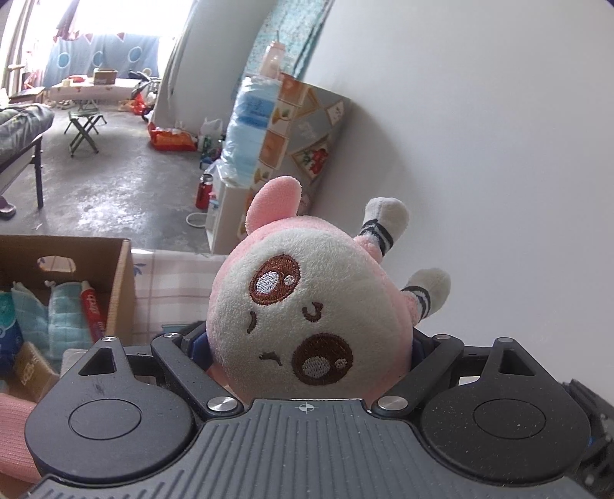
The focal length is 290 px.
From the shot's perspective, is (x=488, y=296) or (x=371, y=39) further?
(x=371, y=39)

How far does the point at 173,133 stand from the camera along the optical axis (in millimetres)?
1896

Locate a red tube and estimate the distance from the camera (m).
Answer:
[92,311], 0.319 m

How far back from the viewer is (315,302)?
8.5cm

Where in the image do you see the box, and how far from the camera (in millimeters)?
(115, 284), 276 millimeters

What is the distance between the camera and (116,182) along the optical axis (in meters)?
1.348

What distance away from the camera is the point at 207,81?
190.1 cm

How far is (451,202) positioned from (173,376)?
512 mm

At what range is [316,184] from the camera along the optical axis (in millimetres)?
782

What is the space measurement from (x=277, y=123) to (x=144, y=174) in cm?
125.4

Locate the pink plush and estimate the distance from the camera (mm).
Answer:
(303, 311), 85 mm

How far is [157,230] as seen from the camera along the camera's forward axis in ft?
3.849

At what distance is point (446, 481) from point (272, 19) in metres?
2.240

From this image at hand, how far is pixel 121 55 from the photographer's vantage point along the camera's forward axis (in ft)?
7.387

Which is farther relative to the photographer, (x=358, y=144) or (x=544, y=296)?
(x=358, y=144)

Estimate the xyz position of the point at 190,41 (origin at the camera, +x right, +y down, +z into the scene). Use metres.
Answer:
(-0.926, -1.665, 1.668)

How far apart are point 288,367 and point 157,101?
8.394 ft

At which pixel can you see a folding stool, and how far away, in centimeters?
[85,127], 146.1 centimeters

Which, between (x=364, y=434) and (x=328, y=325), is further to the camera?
(x=328, y=325)

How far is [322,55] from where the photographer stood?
3.012 ft

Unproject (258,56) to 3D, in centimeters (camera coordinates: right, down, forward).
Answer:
(-33.2, -133.3, 160.1)
